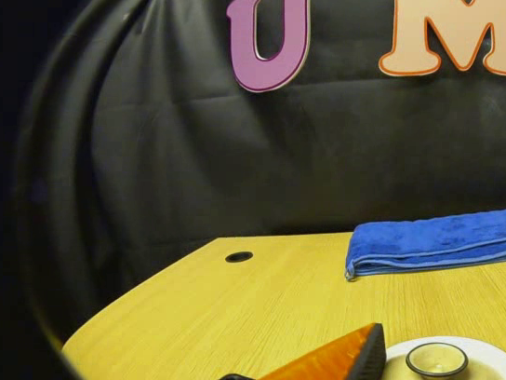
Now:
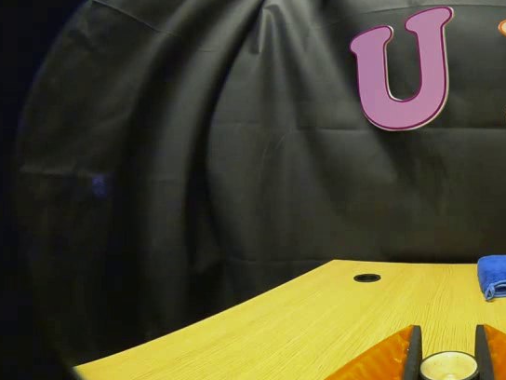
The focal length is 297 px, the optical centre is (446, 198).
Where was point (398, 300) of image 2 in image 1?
[255, 284]
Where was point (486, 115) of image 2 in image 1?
[357, 66]
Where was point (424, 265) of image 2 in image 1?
[302, 238]
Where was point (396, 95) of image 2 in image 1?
[263, 54]
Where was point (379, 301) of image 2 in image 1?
[236, 286]
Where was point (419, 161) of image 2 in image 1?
[288, 123]
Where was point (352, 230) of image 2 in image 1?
[229, 206]
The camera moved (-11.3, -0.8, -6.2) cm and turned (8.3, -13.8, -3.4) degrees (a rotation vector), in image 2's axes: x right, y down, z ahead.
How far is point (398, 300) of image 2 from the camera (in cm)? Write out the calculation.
In image 1: (255, 284)
Lens distortion: too large to triangulate
Depth ~ 43.4 cm
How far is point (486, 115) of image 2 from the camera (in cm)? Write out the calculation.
In image 1: (357, 66)
Lens distortion: too large to triangulate
Depth ~ 62.5 cm
